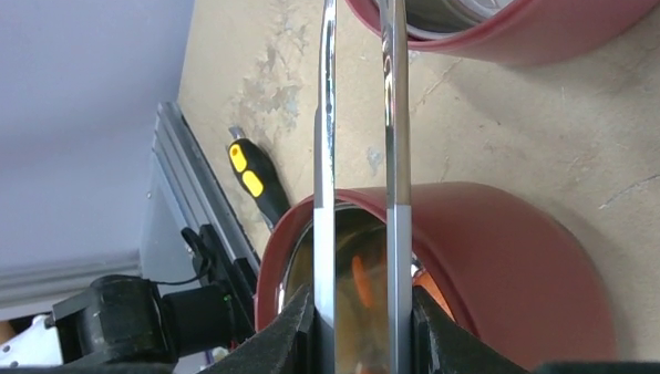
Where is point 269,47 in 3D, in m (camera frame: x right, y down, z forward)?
(-0.049, -0.116, 0.413)

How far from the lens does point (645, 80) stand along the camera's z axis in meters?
0.173

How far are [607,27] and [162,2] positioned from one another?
0.494m

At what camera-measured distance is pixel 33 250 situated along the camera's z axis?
0.705 m

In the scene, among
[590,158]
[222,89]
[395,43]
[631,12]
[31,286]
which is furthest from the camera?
[31,286]

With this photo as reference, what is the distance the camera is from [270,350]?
3.49 inches

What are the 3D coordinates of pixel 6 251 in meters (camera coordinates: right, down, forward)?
(-0.439, 0.089, 0.685)

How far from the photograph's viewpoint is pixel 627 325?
18.2 cm

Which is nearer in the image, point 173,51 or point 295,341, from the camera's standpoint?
point 295,341

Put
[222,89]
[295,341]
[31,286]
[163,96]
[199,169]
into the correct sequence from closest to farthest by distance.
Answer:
[295,341], [222,89], [199,169], [163,96], [31,286]

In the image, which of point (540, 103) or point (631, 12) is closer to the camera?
point (631, 12)

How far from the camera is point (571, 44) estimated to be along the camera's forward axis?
17.5 cm

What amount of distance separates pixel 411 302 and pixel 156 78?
0.570 meters

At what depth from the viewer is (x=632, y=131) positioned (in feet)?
0.582

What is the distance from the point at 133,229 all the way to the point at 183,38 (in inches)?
12.85

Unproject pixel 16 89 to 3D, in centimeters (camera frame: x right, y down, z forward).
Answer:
(-33.2, -10.3, 54.3)

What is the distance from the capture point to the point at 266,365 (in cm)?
8.1

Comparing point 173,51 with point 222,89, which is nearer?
point 222,89

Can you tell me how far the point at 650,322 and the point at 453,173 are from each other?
0.116 meters

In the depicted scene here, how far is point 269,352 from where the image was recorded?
8.8cm

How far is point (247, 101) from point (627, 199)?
345mm

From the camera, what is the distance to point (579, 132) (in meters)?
0.195

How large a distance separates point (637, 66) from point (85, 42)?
0.536 metres
